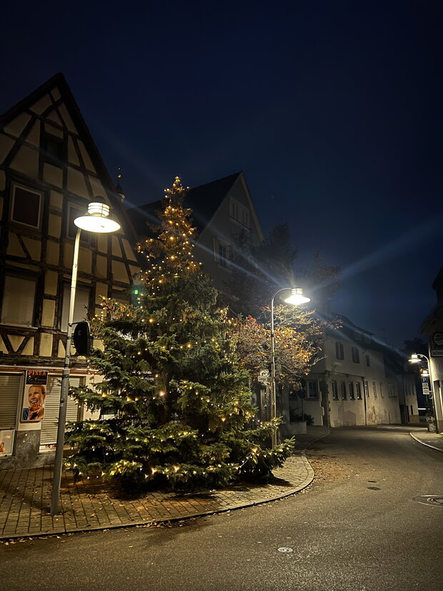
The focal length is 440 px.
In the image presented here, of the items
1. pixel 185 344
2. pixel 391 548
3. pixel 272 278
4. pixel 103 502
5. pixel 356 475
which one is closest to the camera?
pixel 391 548

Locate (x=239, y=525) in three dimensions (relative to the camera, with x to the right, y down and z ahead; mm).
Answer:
(324, 4097, 7887)

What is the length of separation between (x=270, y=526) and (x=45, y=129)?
15086 mm

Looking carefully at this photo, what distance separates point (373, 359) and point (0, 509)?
45.0m

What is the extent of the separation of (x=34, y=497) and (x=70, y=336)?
3.91m

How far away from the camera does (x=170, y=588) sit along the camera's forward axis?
5094 millimetres

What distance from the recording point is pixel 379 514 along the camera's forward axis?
864 centimetres

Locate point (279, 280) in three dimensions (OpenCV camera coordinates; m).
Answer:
(2.98, -0.77, 22.66)

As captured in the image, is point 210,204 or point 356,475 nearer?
point 356,475

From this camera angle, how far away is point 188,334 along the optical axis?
37.6 ft

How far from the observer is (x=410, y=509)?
29.7 ft

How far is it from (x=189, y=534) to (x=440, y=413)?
90.7 feet

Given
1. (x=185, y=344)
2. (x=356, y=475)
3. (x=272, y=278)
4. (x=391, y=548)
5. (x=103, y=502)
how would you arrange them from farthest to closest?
(x=272, y=278) → (x=356, y=475) → (x=185, y=344) → (x=103, y=502) → (x=391, y=548)

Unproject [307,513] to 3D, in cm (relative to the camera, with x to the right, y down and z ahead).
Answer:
(171, 432, 878)

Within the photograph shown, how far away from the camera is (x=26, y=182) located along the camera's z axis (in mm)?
15219

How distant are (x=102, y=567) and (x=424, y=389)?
29.9 meters

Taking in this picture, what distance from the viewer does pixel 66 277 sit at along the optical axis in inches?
632

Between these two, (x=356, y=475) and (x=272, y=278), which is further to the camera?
(x=272, y=278)

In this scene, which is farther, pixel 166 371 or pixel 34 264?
pixel 34 264

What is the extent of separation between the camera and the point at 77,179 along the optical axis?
17.1m

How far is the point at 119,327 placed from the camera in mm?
11297

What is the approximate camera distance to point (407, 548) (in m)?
6.48

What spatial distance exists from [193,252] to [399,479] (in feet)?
47.7
